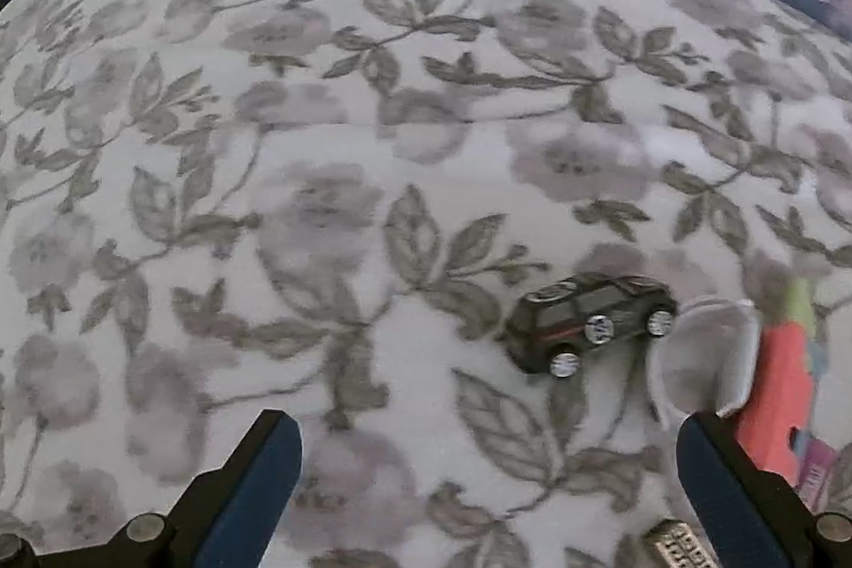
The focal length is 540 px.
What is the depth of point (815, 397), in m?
0.220
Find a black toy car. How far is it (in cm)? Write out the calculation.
Position in the image: (592, 308)
Edge pixels: (570, 277), (599, 345)
Span in pixels = √((599 - 570)² + (345 - 277)²) = 74 px
True span ≈ 2.9 cm
Depth = focal length × true span / span in pixels = 540 × 2.9 / 74 = 21.2 cm
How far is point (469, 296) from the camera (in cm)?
23.5
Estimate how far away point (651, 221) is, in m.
0.255
